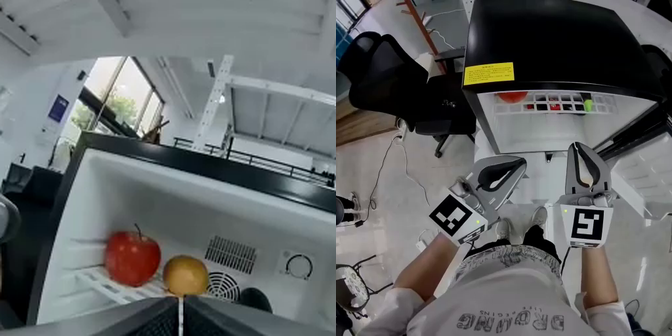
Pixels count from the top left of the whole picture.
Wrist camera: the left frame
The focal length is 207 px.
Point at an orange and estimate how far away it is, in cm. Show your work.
Position in the image: (185, 276)
Edge pixels: (162, 276), (208, 276)
Size in the image = 208 - 162 = 46 px
True size ≈ 6.3 cm
Depth = focal length × true size / size in the image = 207 × 6.3 / 46 = 28.3 cm
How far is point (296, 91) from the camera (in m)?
0.779
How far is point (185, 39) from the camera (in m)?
1.681
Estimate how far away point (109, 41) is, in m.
1.968
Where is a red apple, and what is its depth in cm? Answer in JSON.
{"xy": [131, 256], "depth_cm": 25.8}
